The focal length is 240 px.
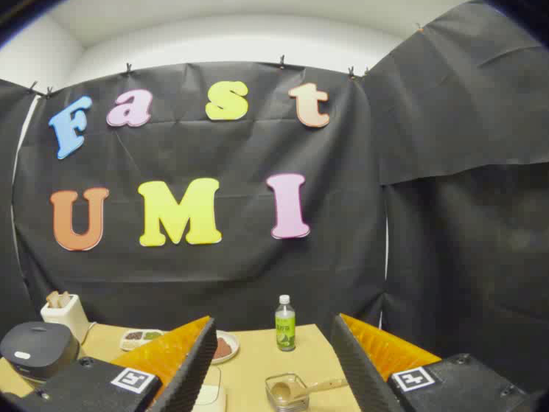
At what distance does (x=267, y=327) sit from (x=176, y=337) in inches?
37.75

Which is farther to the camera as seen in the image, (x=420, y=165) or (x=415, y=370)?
(x=420, y=165)

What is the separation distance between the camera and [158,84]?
886 mm

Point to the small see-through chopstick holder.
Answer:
[287, 395]

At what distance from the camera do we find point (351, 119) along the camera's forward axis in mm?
1055

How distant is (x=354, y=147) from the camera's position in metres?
1.037

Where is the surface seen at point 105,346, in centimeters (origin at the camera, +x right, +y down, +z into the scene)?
(-57.5, 52.2, 50.0)

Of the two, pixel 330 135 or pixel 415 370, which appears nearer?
pixel 415 370

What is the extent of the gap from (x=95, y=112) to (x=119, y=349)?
1.146 metres

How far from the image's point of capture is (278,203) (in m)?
0.963

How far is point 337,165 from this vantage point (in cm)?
102.1

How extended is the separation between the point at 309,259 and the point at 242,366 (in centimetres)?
56.6

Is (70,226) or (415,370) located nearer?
(415,370)

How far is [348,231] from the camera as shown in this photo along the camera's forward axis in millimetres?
982

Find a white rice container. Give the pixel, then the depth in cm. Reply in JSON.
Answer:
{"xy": [208, 400], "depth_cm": 31.8}

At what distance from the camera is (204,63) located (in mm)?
939

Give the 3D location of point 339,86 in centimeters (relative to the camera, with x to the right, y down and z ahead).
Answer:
(35.1, -74.1, 109.2)

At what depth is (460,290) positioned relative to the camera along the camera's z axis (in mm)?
574

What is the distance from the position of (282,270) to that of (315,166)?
1.715 feet

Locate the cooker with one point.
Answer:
[38, 351]
